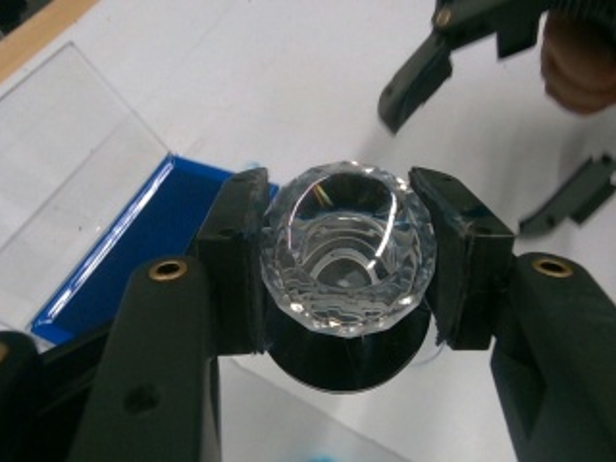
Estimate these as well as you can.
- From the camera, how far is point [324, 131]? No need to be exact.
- 30 cm
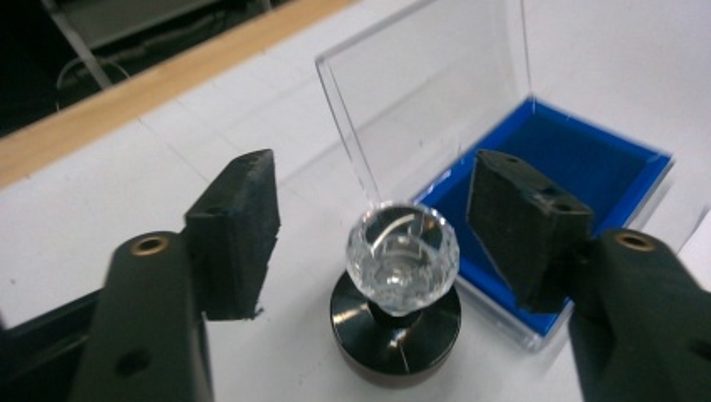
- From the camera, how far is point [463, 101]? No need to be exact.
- 26 cm
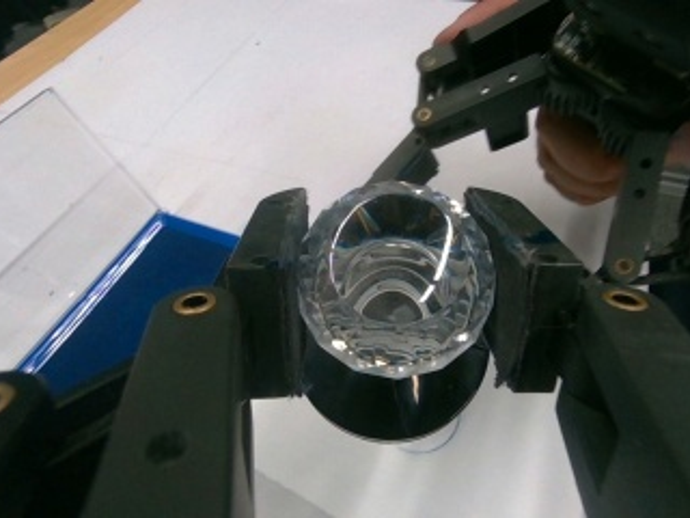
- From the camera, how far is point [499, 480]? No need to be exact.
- 20 cm
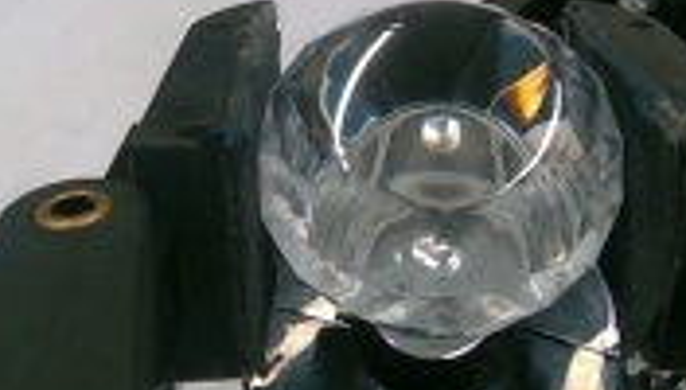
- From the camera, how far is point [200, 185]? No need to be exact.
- 8 cm
